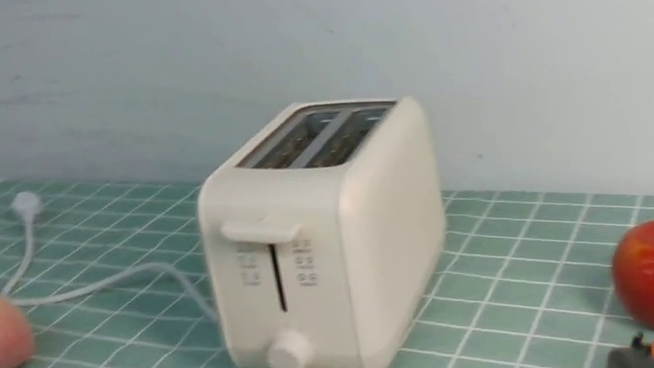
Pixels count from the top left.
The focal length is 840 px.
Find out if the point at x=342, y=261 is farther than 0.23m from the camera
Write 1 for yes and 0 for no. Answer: 1
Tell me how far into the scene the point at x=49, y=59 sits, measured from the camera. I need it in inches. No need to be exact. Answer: The depth is 45in.
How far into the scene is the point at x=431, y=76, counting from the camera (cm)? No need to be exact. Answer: Maybe 90cm.
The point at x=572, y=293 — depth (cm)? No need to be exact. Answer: Maybe 70cm.
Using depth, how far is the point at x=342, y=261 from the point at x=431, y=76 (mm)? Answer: 389mm or so.
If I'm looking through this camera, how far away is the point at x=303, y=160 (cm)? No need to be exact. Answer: Its depth is about 62cm.
